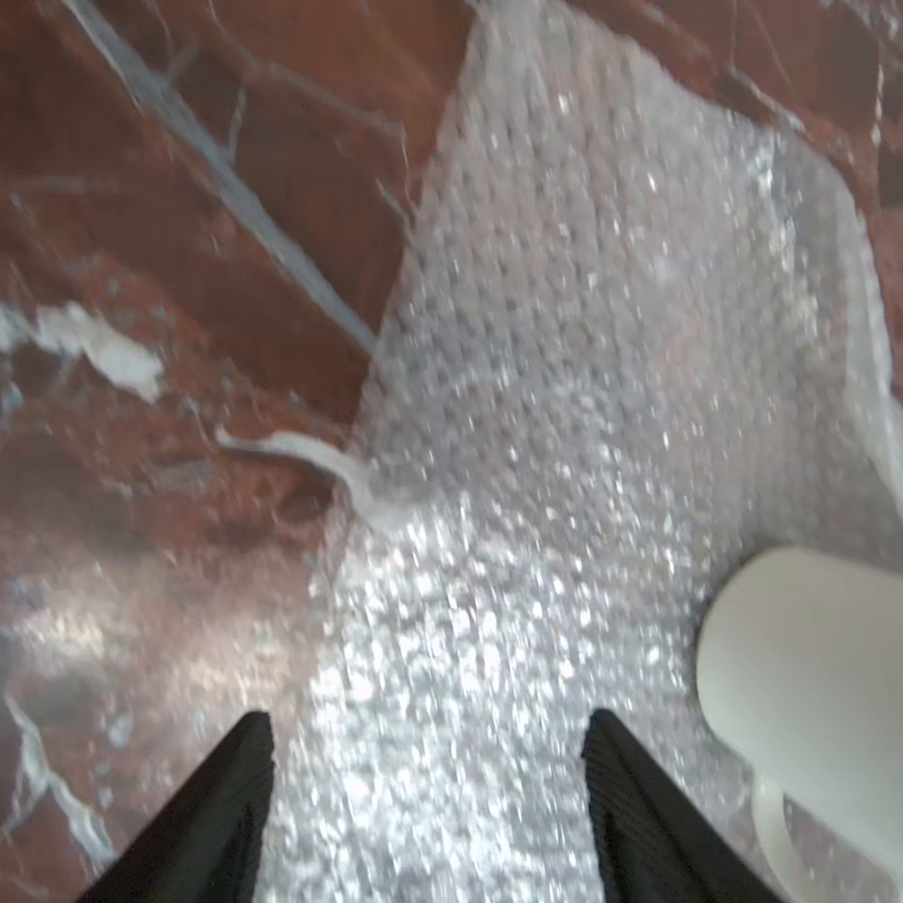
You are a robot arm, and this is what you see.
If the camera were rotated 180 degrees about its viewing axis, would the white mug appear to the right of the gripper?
no
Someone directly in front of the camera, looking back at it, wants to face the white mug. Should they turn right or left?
left
